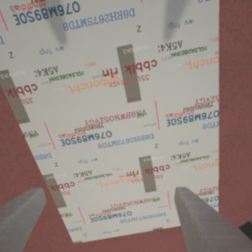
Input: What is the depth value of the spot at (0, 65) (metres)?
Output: 0.149m
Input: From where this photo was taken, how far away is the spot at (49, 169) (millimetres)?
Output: 187mm
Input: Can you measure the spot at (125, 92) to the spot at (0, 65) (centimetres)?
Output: 11.8cm
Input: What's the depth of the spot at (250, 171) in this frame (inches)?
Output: 7.4in
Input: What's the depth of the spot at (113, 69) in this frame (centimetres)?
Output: 14.9cm
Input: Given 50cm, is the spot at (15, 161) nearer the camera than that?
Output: Yes
